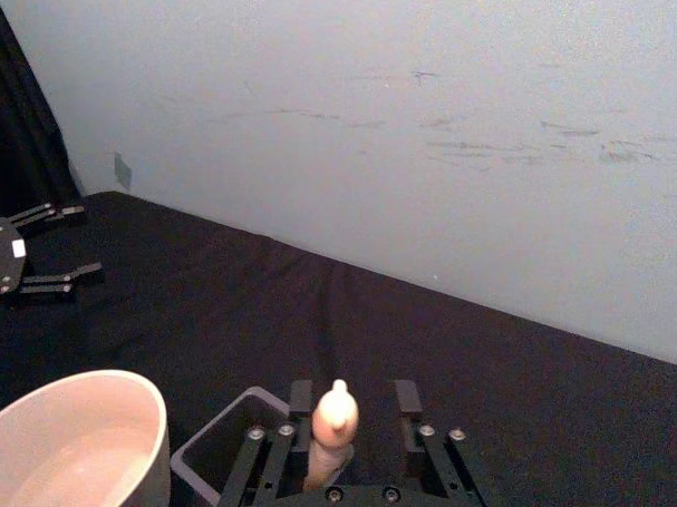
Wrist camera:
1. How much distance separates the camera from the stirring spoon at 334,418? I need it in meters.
~0.143 m
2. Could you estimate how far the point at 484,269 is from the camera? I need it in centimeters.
~43.6 cm
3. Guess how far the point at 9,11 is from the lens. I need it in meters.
~0.769 m
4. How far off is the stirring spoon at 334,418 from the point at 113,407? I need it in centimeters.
~24.5 cm
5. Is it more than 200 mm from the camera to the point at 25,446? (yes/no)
yes
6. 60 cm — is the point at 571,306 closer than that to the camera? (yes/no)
yes
